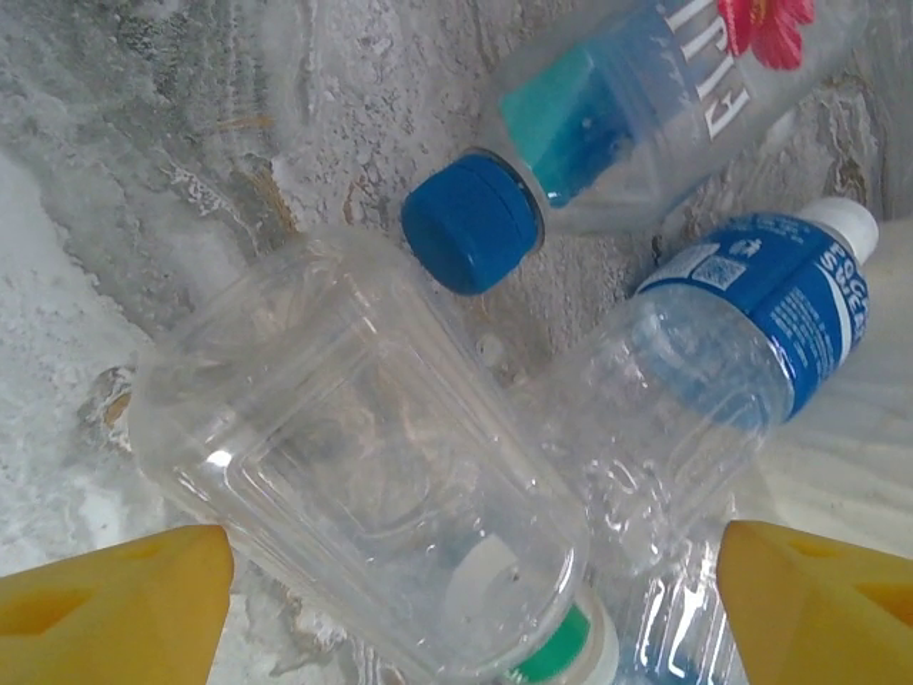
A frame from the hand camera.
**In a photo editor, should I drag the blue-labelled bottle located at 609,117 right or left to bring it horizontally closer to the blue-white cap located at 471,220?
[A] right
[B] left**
B

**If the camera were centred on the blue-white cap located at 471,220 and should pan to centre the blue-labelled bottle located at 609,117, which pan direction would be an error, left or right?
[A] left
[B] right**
A

